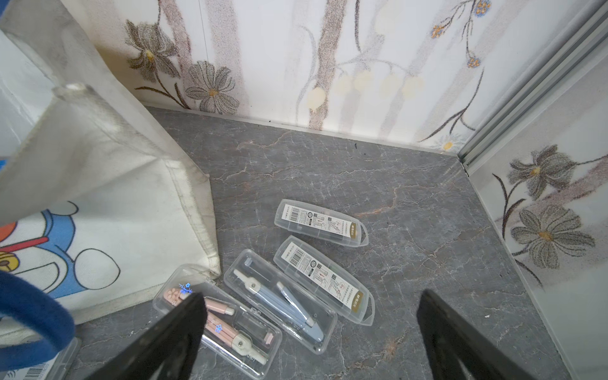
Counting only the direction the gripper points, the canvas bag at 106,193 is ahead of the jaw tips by 3 inches.
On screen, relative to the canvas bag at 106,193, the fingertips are lower.
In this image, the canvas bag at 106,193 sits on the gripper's left.
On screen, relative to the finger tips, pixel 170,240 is higher.
